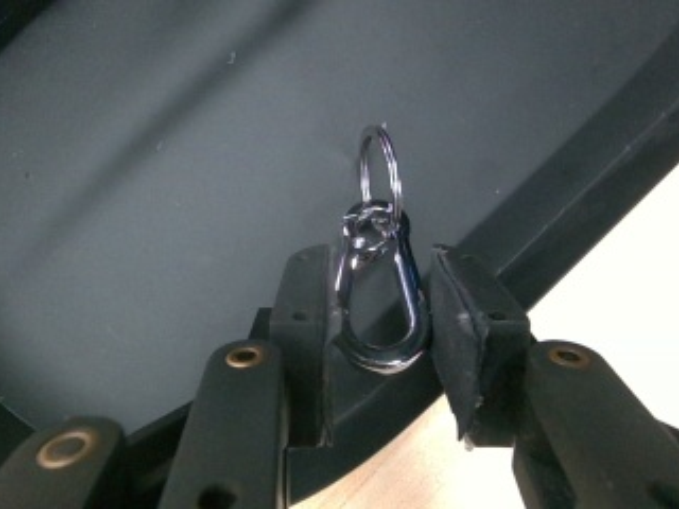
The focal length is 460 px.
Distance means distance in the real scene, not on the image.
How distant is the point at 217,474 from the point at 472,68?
0.430 ft

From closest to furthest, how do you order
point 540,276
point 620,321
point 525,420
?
1. point 525,420
2. point 540,276
3. point 620,321

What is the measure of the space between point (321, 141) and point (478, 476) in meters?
0.112

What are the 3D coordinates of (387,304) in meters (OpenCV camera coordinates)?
(0.012, 0.013, 0.121)

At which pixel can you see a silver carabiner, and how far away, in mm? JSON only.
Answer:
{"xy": [378, 304], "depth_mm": 121}

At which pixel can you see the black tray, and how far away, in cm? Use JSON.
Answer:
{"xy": [100, 160], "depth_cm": 12.9}

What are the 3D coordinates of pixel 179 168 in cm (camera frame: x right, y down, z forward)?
(-4.6, -2.5, 13.1)

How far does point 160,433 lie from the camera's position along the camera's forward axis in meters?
0.067

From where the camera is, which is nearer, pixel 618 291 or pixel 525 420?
pixel 525 420

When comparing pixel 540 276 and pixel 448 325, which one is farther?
pixel 540 276

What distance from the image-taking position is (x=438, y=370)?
9.6 cm

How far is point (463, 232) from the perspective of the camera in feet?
0.456

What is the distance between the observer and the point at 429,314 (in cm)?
10.1

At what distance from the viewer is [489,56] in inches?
5.50

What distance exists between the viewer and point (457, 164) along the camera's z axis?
139 mm

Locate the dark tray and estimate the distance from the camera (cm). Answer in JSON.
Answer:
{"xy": [151, 160], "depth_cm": 13.1}

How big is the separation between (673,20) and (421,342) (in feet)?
0.451

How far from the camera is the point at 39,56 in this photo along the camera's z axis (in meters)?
0.127

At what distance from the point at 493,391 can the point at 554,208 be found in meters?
0.085

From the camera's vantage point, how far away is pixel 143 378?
131 mm
